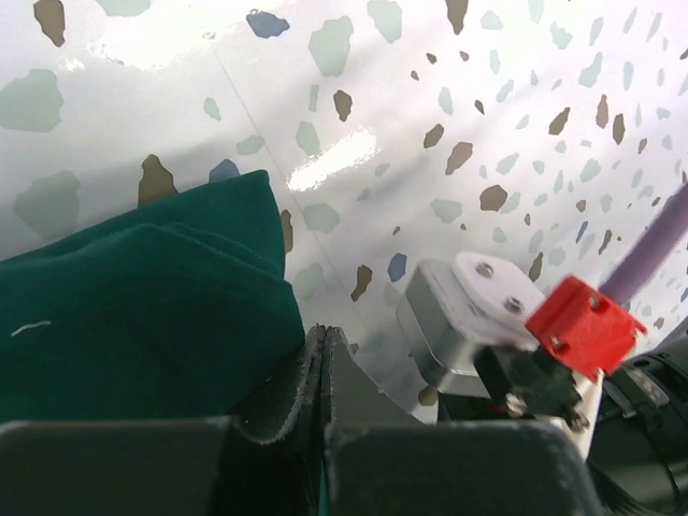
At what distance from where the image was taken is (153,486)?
3.0cm

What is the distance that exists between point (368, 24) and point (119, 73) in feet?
0.321

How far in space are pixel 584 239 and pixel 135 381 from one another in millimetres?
292

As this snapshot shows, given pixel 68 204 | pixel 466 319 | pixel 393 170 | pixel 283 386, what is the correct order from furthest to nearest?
pixel 393 170
pixel 68 204
pixel 466 319
pixel 283 386

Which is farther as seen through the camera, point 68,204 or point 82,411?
point 68,204

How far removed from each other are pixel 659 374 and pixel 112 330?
0.196m

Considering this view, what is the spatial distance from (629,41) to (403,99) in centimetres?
16.7

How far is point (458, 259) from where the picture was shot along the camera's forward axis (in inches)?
5.39

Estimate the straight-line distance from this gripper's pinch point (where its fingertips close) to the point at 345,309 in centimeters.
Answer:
6.7

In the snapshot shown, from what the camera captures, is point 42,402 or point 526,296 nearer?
point 42,402

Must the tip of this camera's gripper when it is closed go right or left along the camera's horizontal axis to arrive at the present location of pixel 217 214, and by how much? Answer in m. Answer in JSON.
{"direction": "left", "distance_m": 0.039}

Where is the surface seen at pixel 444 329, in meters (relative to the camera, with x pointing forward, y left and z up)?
(0.117, -0.026, -0.019)

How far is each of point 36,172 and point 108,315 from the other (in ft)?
0.213

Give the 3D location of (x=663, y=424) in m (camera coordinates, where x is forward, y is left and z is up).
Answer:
(0.152, -0.115, -0.060)

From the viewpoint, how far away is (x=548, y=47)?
0.222 meters

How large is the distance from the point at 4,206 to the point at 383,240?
0.151 meters

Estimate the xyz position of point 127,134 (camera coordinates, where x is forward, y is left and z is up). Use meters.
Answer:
(0.145, 0.078, 0.044)

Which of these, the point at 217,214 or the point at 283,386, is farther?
the point at 217,214

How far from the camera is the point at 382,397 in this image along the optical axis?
0.085 m

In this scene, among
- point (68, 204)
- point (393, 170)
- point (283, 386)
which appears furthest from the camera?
point (393, 170)

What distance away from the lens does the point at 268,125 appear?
167 mm

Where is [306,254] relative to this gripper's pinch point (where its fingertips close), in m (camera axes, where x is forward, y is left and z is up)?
(0.046, 0.012, 0.028)

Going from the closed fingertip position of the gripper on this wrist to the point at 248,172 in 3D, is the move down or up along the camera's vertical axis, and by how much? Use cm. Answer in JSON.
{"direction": "up", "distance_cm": 6.0}

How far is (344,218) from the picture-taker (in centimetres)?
19.7

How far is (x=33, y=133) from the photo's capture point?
5.24 inches

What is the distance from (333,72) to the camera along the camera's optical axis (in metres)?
0.173

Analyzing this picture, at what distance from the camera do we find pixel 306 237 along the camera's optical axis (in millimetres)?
191
